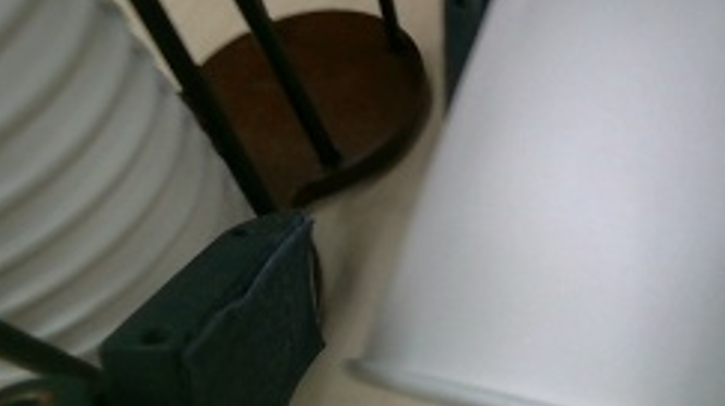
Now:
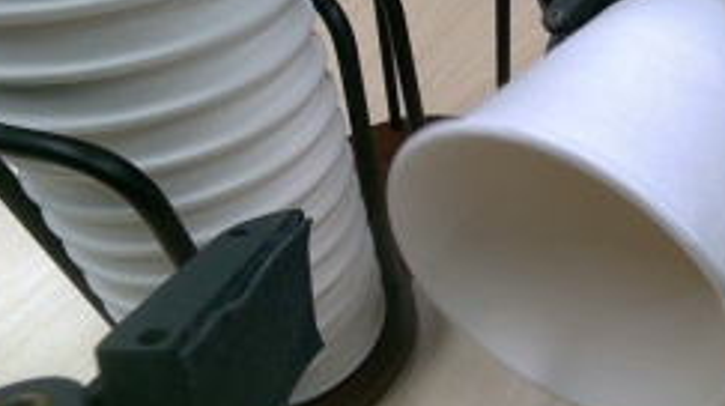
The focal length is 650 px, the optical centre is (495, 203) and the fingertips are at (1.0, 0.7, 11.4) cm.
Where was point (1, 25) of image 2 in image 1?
out of view
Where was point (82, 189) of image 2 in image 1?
out of view
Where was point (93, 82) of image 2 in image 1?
out of view
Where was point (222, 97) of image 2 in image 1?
out of view
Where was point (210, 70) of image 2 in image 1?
out of view
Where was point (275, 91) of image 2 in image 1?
[34, 43]
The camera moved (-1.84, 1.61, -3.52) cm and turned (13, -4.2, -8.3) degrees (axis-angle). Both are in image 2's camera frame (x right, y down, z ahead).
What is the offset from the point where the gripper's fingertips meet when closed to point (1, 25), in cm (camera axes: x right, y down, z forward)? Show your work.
Match in image 1: out of view, so can't triangulate
Depth ≈ 12.4 cm
Right of the camera = (x − centre x) × depth / focal length = (1 − 495) × 12.4 / 650 = -9.4 cm
Down from the camera = (y − centre y) × depth / focal length = (25 − 203) × 12.4 / 650 = -3.4 cm
Offset = (right, down, depth) − fingertips = (-9.4, -3.4, 12.4) − (1.0, 0.7, 11.4) = (-10.4, -4.1, 1.0) cm
Is that point where the fingertips would close? no
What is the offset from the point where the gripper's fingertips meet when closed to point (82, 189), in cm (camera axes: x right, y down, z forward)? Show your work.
Match in image 1: out of view, so can't triangulate
Depth ≈ 15.3 cm
Right of the camera = (x − centre x) × depth / focal length = (82 − 495) × 15.3 / 650 = -9.7 cm
Down from the camera = (y − centre y) × depth / focal length = (189 − 203) × 15.3 / 650 = -0.3 cm
Offset = (right, down, depth) − fingertips = (-9.7, -0.3, 15.3) − (1.0, 0.7, 11.4) = (-10.7, -1.0, 3.9) cm
Is that point where the fingertips would close? no
